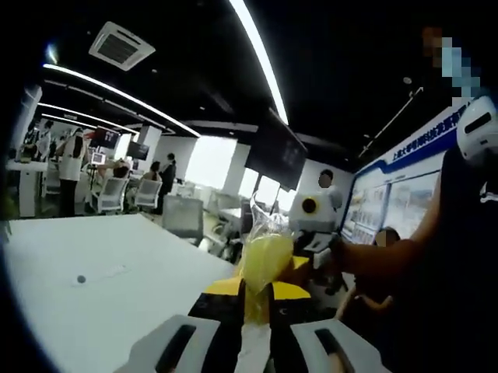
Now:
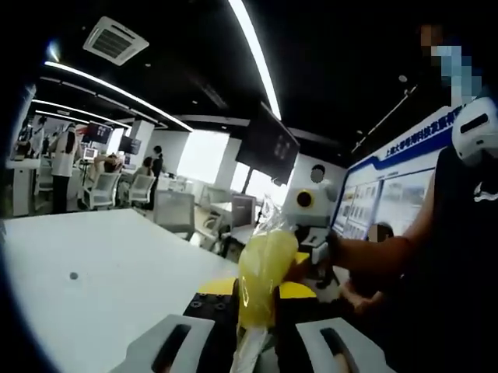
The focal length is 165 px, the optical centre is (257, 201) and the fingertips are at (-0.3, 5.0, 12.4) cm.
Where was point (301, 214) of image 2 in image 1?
[306, 220]
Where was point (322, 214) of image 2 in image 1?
[326, 219]
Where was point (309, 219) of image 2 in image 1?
[313, 225]
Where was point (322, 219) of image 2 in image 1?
[326, 225]
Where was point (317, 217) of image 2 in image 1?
[321, 223]
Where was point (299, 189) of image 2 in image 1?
[305, 196]
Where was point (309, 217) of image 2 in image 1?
[313, 223]
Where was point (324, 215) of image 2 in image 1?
[329, 221]
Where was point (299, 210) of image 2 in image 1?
[304, 216]
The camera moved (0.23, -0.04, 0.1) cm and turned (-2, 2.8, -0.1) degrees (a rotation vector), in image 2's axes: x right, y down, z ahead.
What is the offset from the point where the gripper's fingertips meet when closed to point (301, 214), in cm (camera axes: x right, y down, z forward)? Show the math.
Same point in image 1: (306, 220)
Lens distortion: small
With the camera's turn undone = (306, 220) rotated by (2, -2.8, 0.1) degrees = (297, 214)
Disparity in x = 297 - 301 = -4 px, too small to triangulate
Depth by eye ~ 26.4 cm
Right of the camera ~ 7.3 cm
Down from the camera ~ 2.3 cm
From the fingertips = (right, down, depth) - fingertips = (7.3, 2.3, 26.4) - (-0.3, 5.0, 12.4) = (7.6, -2.7, 14.0) cm
Is that point where the fingertips would close? no
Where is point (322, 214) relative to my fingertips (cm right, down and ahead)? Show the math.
Same point in image 1: (326, 219)
Lens distortion: small
With the camera's turn undone = (326, 219) rotated by (2, -2.8, 0.1) degrees = (316, 213)
Disparity in x = 316 - 322 = -6 px, too small to triangulate
Depth by eye ~ 25.7 cm
Right of the camera ~ 10.7 cm
Down from the camera ~ 2.2 cm
From the fingertips = (right, down, depth) - fingertips = (10.7, 2.2, 25.7) - (-0.3, 5.0, 12.4) = (11.0, -2.8, 13.3) cm
Is that point where the fingertips would close? no
